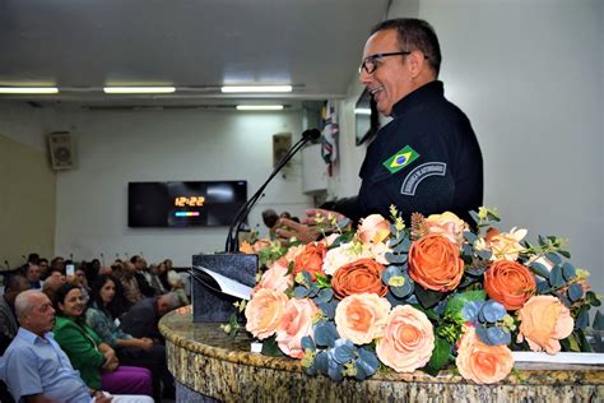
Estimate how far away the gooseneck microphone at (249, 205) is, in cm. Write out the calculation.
Edges: (313, 127), (225, 249)
Actual span across the view ≈ 34.8 cm
Span in the image = √((313 - 225)² + (249 - 127)²) = 150 px
Focal length ≈ 580 px
Distance = focal length × actual span / span in the image = 580 × 34.8 / 150 = 134.6 cm
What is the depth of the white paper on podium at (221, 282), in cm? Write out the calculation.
Edges: (193, 267), (252, 293)
Actual span across the view ≈ 11.5 cm
Span in the image = √((252 - 193)² + (293 - 267)²) = 64 px
Distance = focal length × actual span / span in the image = 580 × 11.5 / 64 = 104.2 cm
